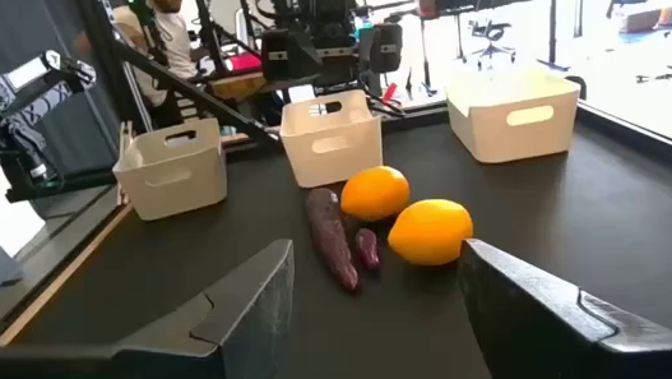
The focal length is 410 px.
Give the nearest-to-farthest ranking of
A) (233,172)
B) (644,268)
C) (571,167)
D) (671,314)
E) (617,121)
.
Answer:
1. (671,314)
2. (644,268)
3. (571,167)
4. (617,121)
5. (233,172)

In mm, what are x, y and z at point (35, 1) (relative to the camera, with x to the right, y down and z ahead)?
(-1934, -1205, 2718)

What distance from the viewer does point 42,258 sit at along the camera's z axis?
254.9 centimetres

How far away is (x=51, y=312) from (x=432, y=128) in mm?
594

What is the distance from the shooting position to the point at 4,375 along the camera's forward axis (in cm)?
3.5

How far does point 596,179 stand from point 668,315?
0.22 m

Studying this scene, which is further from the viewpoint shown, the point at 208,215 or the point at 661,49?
the point at 661,49

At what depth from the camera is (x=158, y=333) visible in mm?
62

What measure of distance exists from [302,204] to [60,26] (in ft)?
10.23

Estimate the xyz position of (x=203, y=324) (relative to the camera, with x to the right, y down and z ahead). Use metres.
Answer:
(-0.020, 0.021, 0.064)

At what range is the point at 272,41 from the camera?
1.720 ft

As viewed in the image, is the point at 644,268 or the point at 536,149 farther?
the point at 536,149

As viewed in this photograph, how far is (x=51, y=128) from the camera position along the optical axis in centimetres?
302.8

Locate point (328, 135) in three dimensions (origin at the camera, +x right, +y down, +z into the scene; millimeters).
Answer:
(-10, -69, 540)

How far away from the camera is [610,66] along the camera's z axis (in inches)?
149.45

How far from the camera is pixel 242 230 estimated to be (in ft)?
1.68

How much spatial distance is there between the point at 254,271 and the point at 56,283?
50.3 cm

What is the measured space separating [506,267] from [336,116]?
1.996 ft

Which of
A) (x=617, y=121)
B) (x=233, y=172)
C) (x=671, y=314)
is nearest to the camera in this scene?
(x=671, y=314)

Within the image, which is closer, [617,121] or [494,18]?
[617,121]

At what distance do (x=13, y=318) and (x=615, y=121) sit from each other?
2.467 ft

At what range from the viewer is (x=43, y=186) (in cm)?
78.6

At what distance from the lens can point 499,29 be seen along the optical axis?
4117mm
